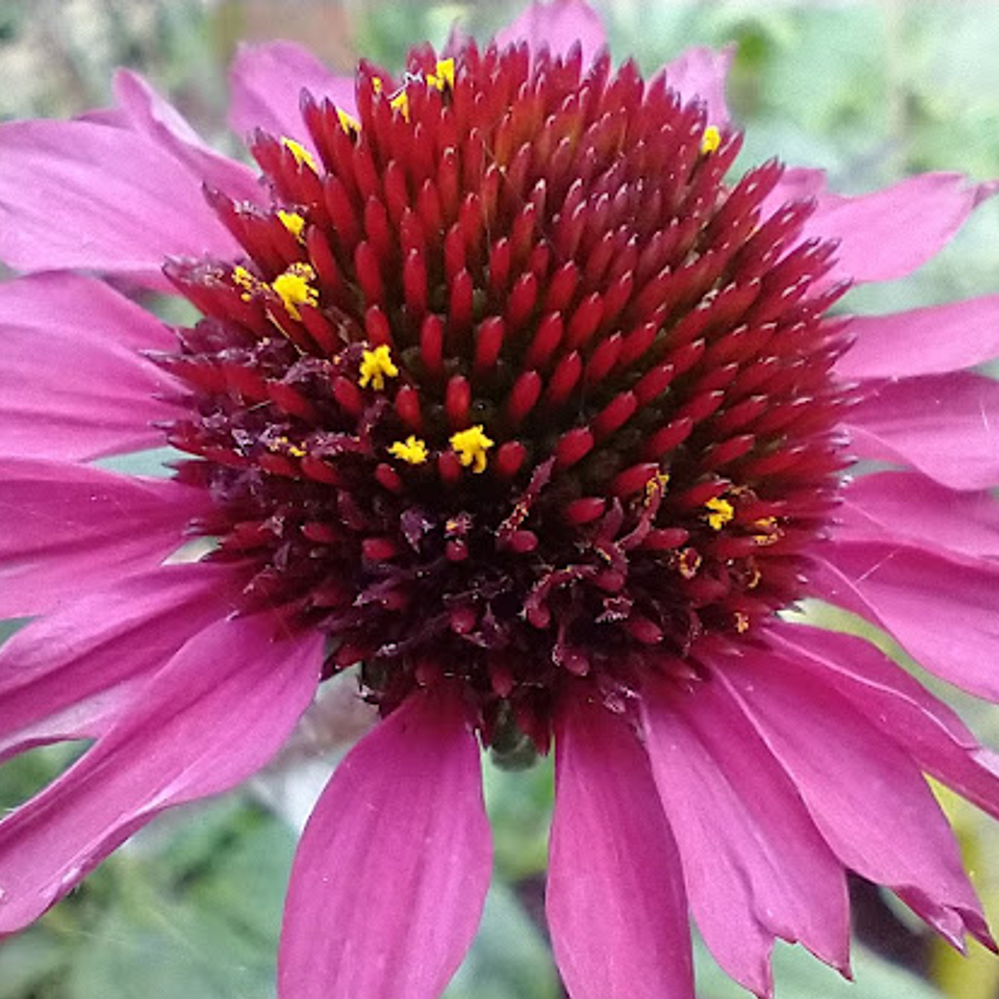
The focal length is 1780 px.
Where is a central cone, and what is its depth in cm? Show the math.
Pixel: (515, 382)
Edges: (254, 155), (790, 599)
Apparent size = sqrt((790 - 254)^2 + (599 - 155)^2) = 696 px
Physical size: about 3.9 cm
Depth = focal length * physical size / apparent size = 1780 * 3.9 / 696 = 10.0 cm
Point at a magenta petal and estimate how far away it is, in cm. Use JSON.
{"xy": [124, 785], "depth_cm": 9.0}
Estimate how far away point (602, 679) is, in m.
0.099
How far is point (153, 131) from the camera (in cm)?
11.1
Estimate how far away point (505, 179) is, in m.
0.103
